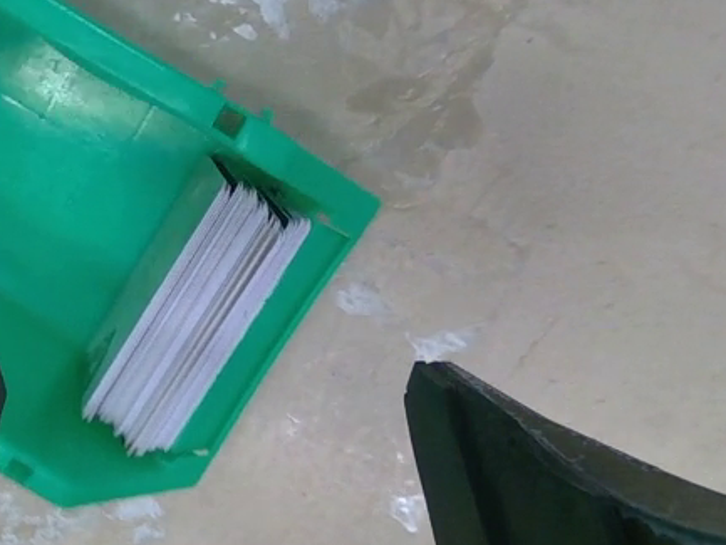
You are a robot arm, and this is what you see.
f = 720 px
Operator: How far into the scene is the spot at column 195, row 250, counting from the camera, in centimetres? No need to be exact.
Robot: 21 centimeters from the camera.
Operator: Estimate the camera's range to the spot at column 243, row 467. Give it in centimetres. No need to be exact.
Robot: It's about 28 centimeters away.
Operator: Give the depth of the spot at column 210, row 443 relative to the camera. Give it in centimetres. No need to be exact.
Robot: Looks like 24 centimeters.
Operator: In terms of distance to the camera, which is greater: the spot at column 611, row 322 or the spot at column 518, row 456?
Robot: The spot at column 611, row 322 sits farther back.
Operator: What's the camera depth reading for the spot at column 260, row 529, in centimetres? No need to be exact.
Robot: Roughly 29 centimeters from the viewpoint.
Operator: Can you tell if the spot at column 552, row 376 is more than 40 centimeters away from the camera? Return a boolean.
Robot: false
